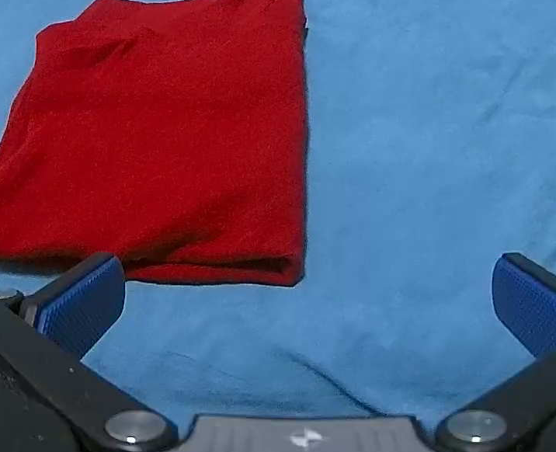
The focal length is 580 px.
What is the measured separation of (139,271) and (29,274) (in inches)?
2.81

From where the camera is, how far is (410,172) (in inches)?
13.68

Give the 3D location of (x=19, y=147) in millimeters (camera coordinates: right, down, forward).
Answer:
(-180, -49, 369)

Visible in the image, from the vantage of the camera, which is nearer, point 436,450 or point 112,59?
point 436,450

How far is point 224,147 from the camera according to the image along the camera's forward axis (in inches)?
14.06

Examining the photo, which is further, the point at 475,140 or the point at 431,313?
the point at 475,140

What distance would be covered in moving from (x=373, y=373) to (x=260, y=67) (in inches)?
9.17

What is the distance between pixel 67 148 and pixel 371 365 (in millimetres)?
237

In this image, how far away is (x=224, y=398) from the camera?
276 mm

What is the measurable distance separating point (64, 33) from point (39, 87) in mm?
72

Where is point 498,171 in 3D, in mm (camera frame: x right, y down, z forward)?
(138, -32, 342)

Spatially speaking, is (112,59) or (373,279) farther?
(112,59)

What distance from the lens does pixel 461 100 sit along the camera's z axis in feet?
1.250

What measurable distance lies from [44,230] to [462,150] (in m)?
0.265

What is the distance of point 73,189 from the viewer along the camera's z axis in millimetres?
345

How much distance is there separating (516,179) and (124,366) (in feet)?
0.833

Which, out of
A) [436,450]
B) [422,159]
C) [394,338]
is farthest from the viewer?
[422,159]

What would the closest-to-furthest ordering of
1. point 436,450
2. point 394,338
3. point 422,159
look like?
point 436,450 < point 394,338 < point 422,159

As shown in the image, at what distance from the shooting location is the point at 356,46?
0.425 m

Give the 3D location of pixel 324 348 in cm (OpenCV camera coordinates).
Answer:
(2.3, 6.2, 28.5)

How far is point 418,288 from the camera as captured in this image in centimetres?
30.1

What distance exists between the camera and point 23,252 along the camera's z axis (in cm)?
31.9

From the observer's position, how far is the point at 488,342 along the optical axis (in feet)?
0.921
